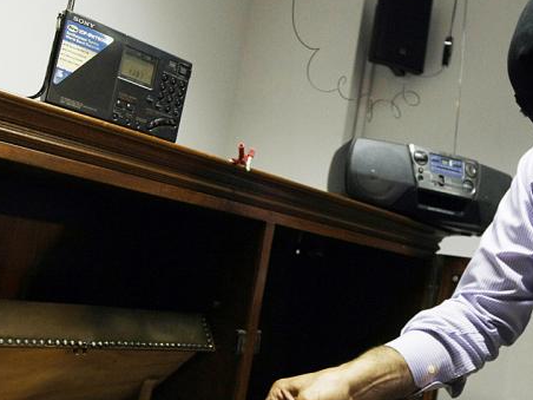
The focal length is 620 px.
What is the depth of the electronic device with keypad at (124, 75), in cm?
89.8
